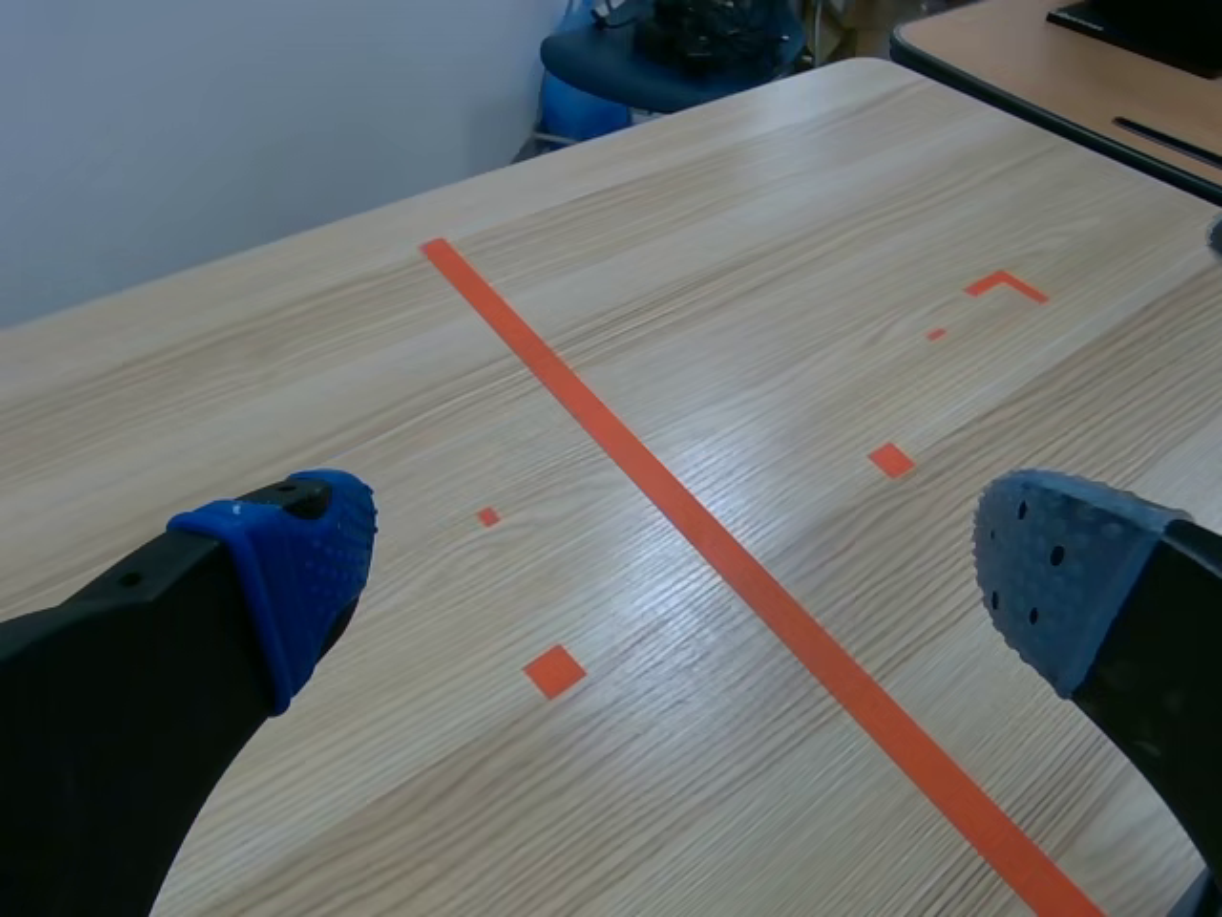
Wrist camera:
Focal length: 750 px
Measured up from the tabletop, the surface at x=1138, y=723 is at 22.4 centimetres.
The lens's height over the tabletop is 30.6 centimetres.
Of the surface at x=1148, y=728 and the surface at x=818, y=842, the surface at x=818, y=842 is lower.
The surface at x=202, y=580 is 23.5 centimetres above the tabletop.
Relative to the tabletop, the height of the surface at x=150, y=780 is 22.8 centimetres.
